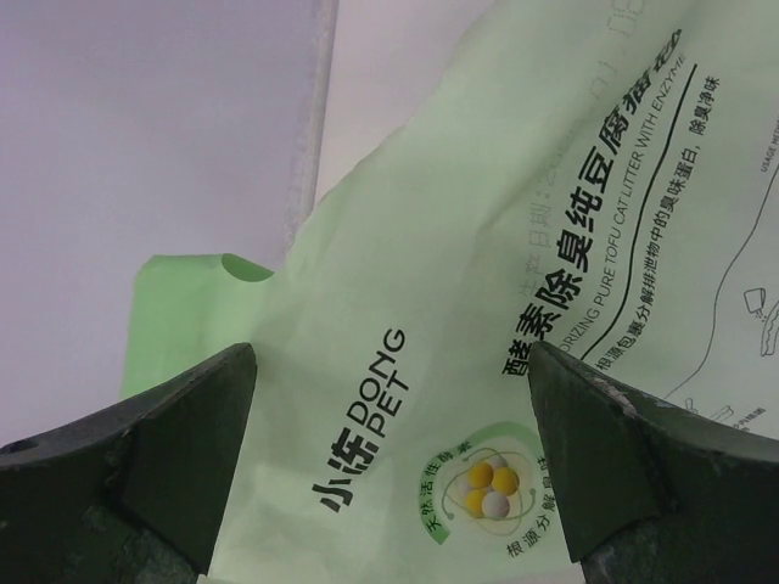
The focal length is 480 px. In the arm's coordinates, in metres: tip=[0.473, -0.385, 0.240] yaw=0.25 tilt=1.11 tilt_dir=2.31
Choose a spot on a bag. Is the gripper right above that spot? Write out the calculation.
Bag: at (575, 200)
Going straight down, the gripper lands at: (389, 352)
Error right in the image ≈ 0.050 m
Error up in the image ≈ 0.044 m
Image right, in the arm's axes = (cos(yaw), sin(yaw)) = (cos(0.25), sin(0.25)) = (0.969, 0.247)
Image up, in the arm's axes = (-sin(yaw), cos(yaw)) = (-0.247, 0.969)
Move = error right * image right + error up * image up = 0.050 * (0.969, 0.247) + 0.044 * (-0.247, 0.969) = (0.038, 0.055) m
Goal = tip + move = (0.473, -0.385) + (0.038, 0.055) = (0.511, -0.330) m
Length of the move = sqrt(0.038^2 + 0.055^2) = 0.067 m
Lined up (within 0.02 m)? 0.067 >= 0.02, so no
